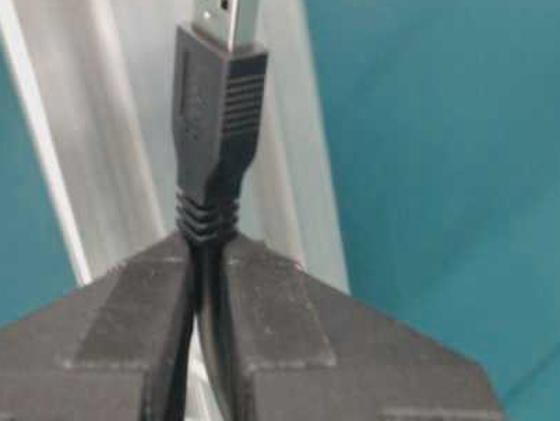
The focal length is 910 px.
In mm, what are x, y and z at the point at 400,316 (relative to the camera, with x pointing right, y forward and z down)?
(33, 254, 29)

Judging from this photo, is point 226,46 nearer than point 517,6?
Yes

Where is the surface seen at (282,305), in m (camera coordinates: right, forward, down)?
(0.000, 0.108, 0.011)

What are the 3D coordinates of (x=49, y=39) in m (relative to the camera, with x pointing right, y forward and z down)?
(-0.045, 0.175, -0.033)

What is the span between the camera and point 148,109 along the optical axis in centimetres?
18.6

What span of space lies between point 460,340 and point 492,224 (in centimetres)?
3.5

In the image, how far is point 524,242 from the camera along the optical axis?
260 millimetres

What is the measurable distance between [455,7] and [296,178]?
0.205 feet

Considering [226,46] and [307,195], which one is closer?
[226,46]

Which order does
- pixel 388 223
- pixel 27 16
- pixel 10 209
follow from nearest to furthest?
pixel 27 16 → pixel 10 209 → pixel 388 223

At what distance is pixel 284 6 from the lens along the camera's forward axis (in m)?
0.18

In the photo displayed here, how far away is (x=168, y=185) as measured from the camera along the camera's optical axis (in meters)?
0.19

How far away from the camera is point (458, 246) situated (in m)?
0.25

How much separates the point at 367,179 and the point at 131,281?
0.12 meters

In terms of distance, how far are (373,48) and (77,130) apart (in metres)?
0.08

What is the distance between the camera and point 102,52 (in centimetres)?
17.8

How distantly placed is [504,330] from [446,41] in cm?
8.9

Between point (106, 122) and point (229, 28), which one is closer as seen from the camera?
point (229, 28)

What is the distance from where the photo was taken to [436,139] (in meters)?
0.24

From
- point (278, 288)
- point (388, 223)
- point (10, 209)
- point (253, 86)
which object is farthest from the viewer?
point (388, 223)

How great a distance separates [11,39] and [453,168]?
0.387 feet

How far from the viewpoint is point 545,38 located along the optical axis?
0.24 metres

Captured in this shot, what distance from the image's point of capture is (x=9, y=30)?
19.0 centimetres
